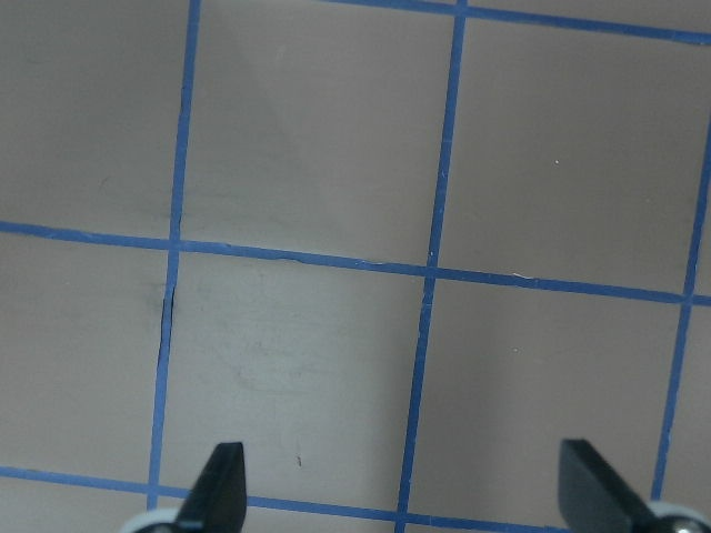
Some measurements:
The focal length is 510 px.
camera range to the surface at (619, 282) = 478 millimetres
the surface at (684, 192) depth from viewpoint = 473 millimetres
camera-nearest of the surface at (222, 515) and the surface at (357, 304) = the surface at (222, 515)
